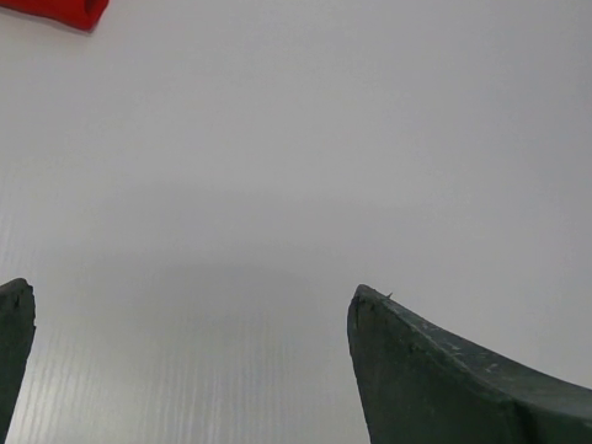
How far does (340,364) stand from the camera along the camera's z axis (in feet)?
1.099

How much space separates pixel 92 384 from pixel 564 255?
35.2cm

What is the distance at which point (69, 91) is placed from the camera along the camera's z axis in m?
0.349

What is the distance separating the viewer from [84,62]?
1.189 feet

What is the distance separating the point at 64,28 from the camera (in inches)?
14.50

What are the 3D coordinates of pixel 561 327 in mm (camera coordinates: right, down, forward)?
(184, 75, 402)

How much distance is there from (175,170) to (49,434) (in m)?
0.180

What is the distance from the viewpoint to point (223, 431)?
0.969ft

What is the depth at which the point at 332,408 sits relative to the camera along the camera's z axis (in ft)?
1.057

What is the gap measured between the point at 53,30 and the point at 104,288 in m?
0.199

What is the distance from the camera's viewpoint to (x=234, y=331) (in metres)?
0.320

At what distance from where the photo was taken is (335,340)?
340mm

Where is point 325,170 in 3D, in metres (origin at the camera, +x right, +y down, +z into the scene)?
(0.020, -0.037, 0.391)

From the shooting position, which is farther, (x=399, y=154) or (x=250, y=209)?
(x=399, y=154)

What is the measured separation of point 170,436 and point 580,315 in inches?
11.91

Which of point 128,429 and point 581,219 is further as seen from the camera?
point 581,219

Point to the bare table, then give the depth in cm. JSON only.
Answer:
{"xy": [191, 297], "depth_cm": 32.0}

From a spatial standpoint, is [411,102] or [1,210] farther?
[411,102]
